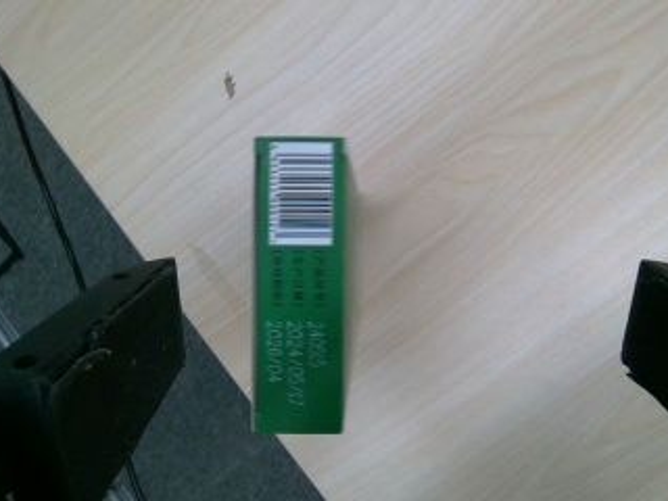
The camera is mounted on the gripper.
Find the real distance, not the image one, between the slim green cardboard box at pixel (299, 287) and the pale wooden tabletop at pixel (545, 157).
19.6 cm
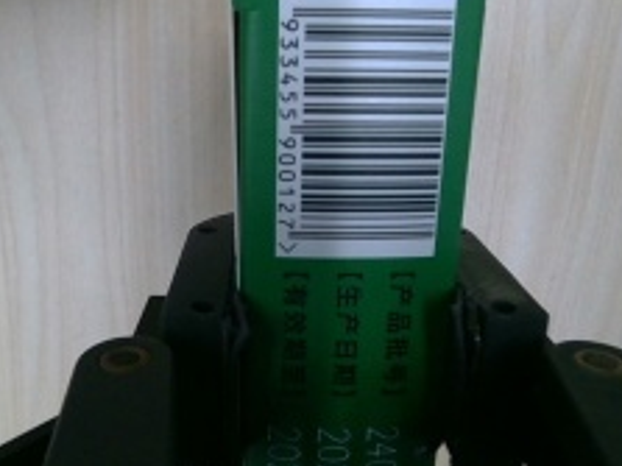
Find the real distance, not the image one, between point (23, 313) and the green carton at pixel (350, 179).
21.0 cm
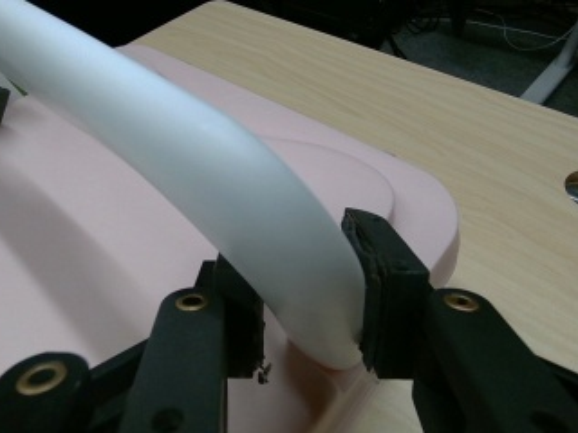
Find the real distance, not the image one, between the handle at pixel (158, 136) and point (537, 150).
38.1 cm
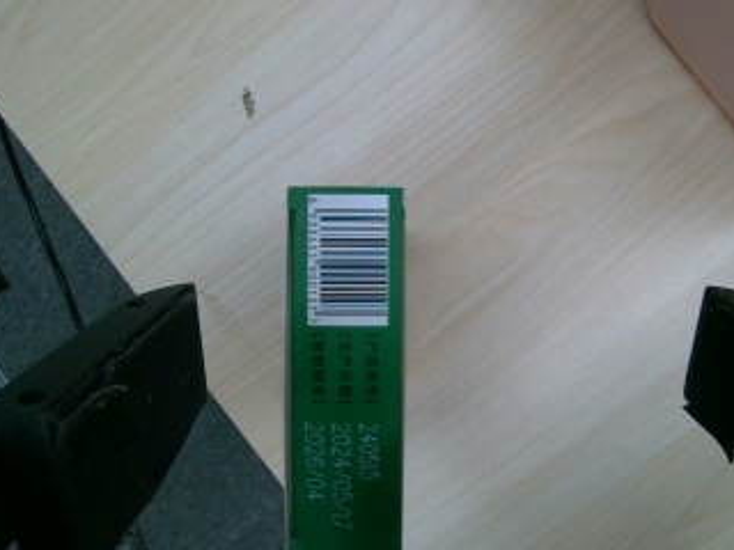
Find the real distance, not the image one, between the carton at pixel (345, 367) and point (416, 85).
18.5 cm
